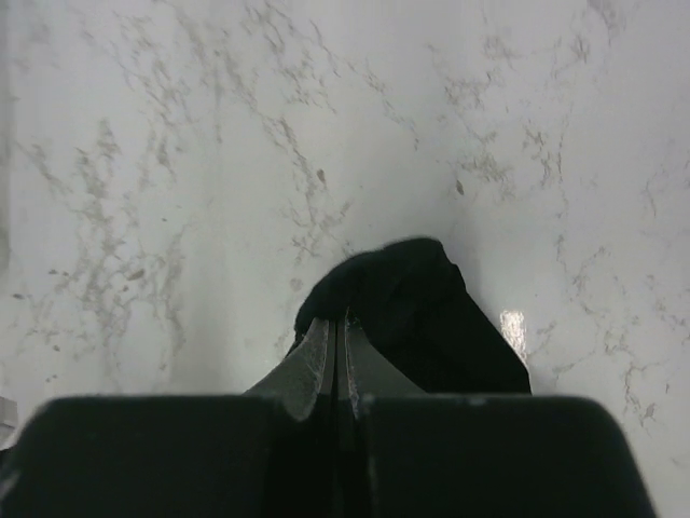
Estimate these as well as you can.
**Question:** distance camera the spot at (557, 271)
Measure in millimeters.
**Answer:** 342 mm

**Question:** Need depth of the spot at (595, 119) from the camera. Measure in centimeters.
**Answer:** 33.4 cm

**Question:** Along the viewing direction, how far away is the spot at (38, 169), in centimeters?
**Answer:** 51.6 cm

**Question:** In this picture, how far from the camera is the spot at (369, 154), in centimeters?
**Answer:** 39.0 cm

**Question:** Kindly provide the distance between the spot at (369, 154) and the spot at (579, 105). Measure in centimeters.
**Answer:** 17.8 cm

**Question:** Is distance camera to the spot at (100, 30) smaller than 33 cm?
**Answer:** no

